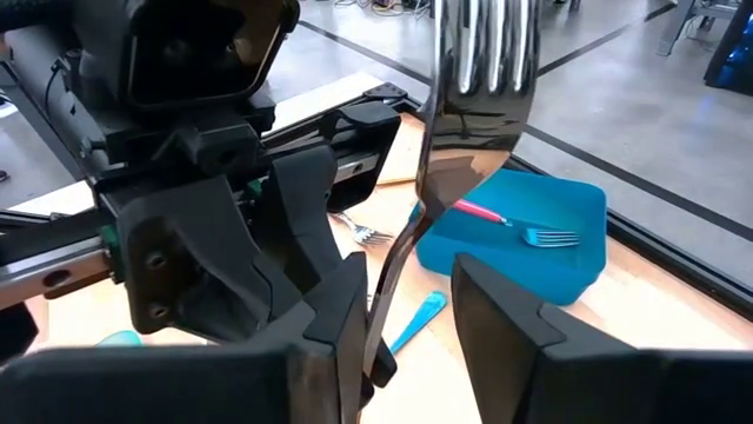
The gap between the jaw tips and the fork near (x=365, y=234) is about 35.8 centimetres.
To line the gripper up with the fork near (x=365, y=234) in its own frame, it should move 2.3 centimetres left and 13.6 centimetres down.
